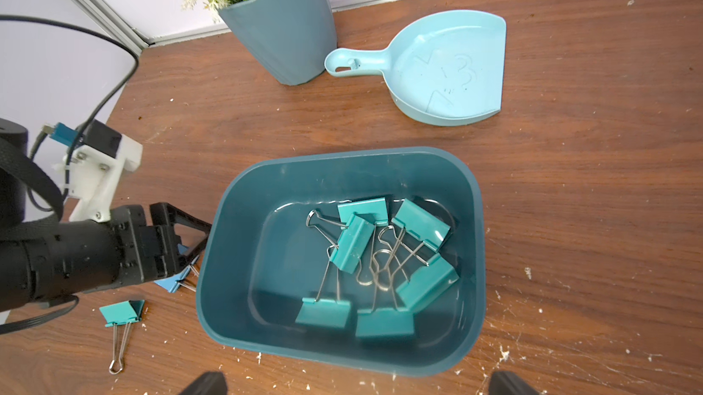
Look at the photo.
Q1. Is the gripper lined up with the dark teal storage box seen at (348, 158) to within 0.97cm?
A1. No

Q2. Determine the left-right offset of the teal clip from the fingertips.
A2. 28.2cm to the left

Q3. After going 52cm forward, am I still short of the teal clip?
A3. No

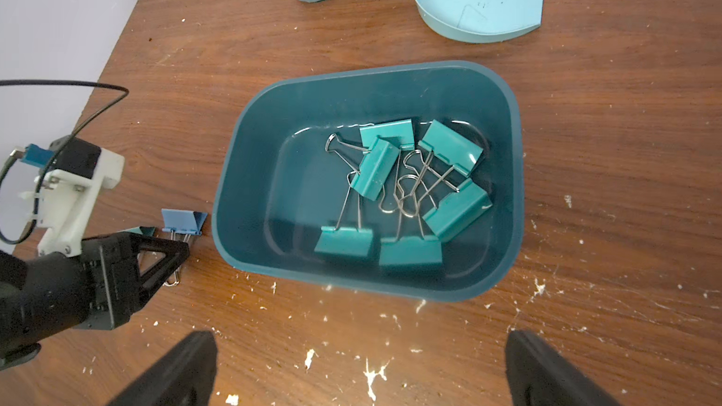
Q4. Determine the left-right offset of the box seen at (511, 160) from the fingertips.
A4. 11.4cm to the right

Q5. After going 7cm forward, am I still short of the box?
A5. Yes

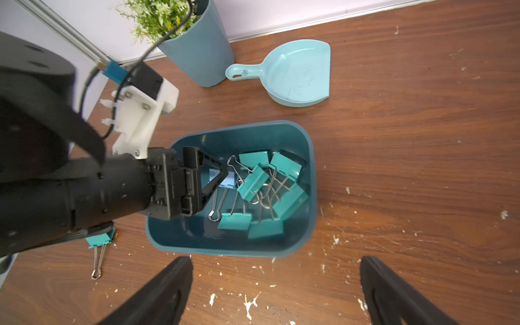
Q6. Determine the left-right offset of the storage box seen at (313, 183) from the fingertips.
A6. 5.5cm to the right

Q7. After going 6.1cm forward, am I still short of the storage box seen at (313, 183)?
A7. Yes

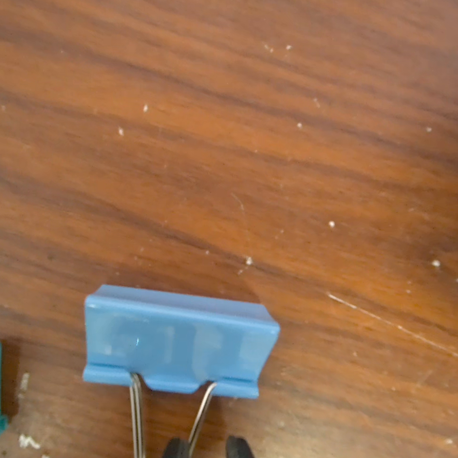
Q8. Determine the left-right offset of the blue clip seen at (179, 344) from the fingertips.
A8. 0.7cm to the left

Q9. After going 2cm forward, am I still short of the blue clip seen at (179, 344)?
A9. No

